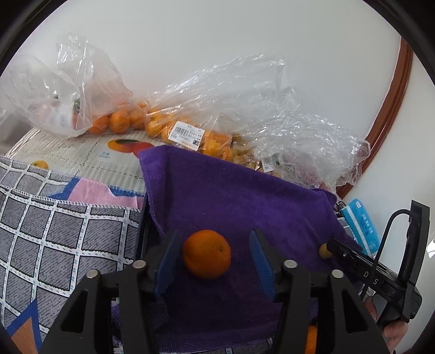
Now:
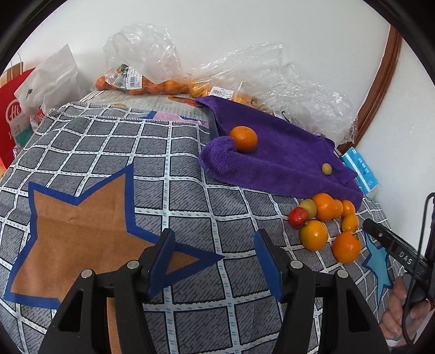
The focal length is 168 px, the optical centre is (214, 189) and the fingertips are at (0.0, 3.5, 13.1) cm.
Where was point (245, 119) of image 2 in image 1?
[214, 182]
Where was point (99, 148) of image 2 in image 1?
[6, 257]
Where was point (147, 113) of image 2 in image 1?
[66, 182]
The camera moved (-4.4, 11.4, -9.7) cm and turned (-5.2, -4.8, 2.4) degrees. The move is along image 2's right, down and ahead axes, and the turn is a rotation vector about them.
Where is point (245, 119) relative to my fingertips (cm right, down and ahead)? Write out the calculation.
Same point in image 1: (214, 182)
Lens distortion: too large to triangulate
Depth ≈ 31.7 cm
Right of the camera ≈ 6.3 cm
Down from the camera ≈ -14.2 cm
From the fingertips = (right, down, depth) - fingertips = (6.3, -14.2, 31.7) - (0.0, 3.5, 13.1) = (6.3, -17.7, 18.6) cm
Between the fingers? no
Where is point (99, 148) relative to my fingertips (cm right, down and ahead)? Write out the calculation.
Same point in image 1: (6, 257)
Lens distortion: too large to triangulate
Depth ≈ 16.1 cm
Right of the camera ≈ -13.8 cm
Down from the camera ≈ -4.9 cm
From the fingertips = (right, down, depth) - fingertips = (-13.8, -4.9, 16.1) - (0.0, 3.5, 13.1) = (-13.8, -8.4, 3.0) cm
Between the fingers? no
